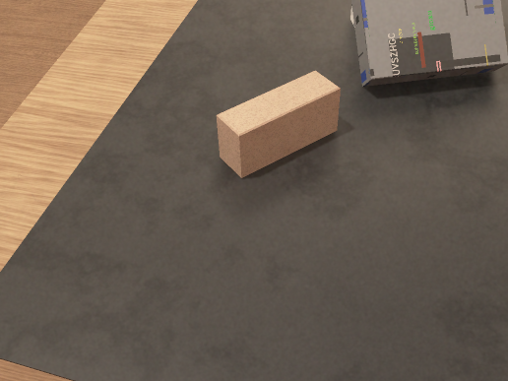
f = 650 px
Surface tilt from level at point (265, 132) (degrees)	90°
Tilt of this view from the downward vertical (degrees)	45°
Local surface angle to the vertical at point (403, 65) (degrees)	47°
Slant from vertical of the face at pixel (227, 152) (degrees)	0°
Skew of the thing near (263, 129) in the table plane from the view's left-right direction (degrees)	35°
